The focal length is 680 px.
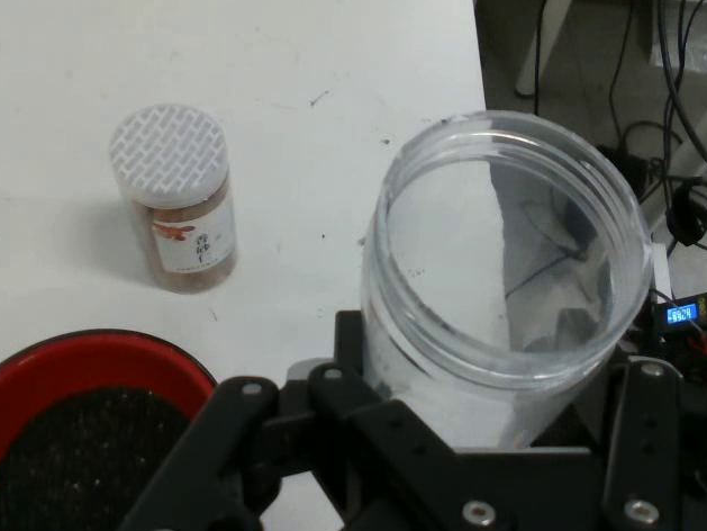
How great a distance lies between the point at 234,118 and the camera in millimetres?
553

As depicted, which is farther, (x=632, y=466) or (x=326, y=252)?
(x=326, y=252)

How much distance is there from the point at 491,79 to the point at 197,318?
1.070m

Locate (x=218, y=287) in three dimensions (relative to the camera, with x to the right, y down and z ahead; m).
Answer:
(-0.094, 0.015, 0.474)

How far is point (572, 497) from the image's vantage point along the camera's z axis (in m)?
0.107

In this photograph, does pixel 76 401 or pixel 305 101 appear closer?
pixel 76 401

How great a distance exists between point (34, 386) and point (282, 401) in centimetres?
29.4

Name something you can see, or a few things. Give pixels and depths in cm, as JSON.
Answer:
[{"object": "spice jar", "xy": [178, 217], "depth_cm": 38.9}, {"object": "red bowl", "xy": [71, 362], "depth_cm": 38.8}]

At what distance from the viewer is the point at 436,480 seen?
0.100 metres

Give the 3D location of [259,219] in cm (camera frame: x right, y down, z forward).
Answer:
(-7.0, -3.4, 50.6)

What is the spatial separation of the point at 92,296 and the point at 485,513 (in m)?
0.414

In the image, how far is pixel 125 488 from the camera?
0.370 meters

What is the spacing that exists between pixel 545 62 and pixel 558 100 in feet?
0.296

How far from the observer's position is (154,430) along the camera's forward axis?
39.7 cm

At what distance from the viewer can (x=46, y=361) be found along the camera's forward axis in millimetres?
380

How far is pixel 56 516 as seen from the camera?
358 mm

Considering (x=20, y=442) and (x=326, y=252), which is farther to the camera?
(x=326, y=252)

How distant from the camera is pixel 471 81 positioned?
600mm
